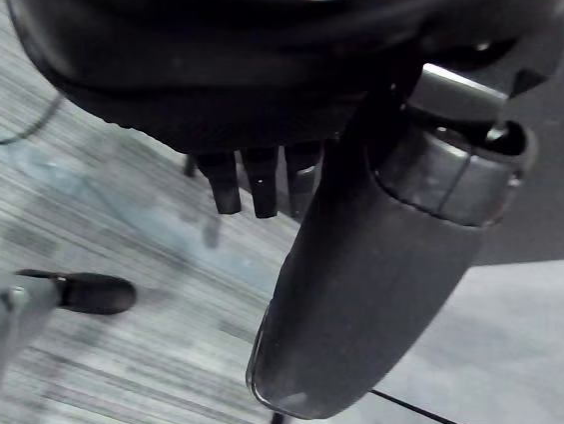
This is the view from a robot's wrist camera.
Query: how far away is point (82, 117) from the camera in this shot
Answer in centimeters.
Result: 61.7 cm
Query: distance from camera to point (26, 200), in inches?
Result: 21.7 in
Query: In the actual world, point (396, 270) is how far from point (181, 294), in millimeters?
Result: 639 mm
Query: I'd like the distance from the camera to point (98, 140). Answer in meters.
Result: 0.620 m
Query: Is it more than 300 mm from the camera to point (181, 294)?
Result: Yes
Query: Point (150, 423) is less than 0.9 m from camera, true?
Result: Yes
